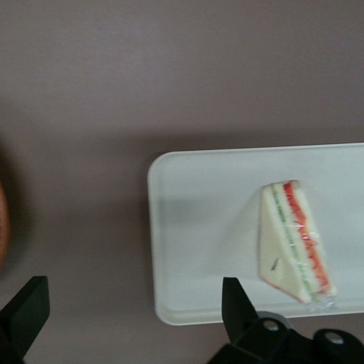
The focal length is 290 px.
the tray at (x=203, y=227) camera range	40.8 centimetres
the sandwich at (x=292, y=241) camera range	35.5 centimetres
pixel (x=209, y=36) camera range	34.1 centimetres
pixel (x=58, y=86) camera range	33.6 centimetres
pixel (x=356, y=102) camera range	38.2 centimetres
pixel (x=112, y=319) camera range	43.8 centimetres
